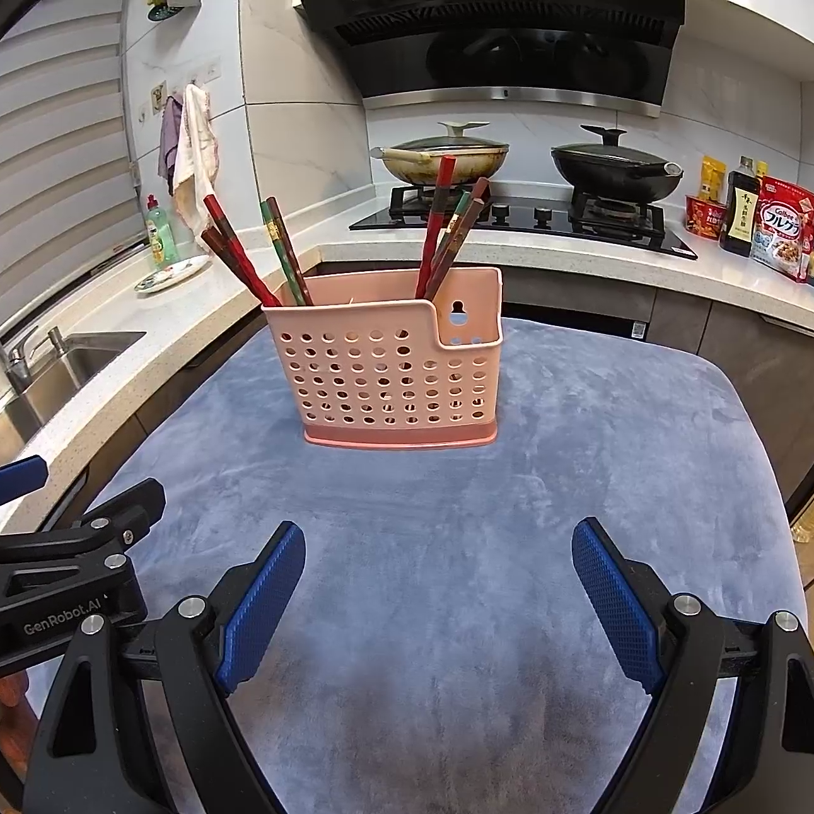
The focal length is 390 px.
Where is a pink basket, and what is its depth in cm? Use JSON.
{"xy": [381, 368], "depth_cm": 30.3}
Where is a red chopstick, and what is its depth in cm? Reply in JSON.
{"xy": [444, 174], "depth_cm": 19.7}
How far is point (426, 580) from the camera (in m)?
0.259
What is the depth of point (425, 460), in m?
0.346
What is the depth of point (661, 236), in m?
0.698
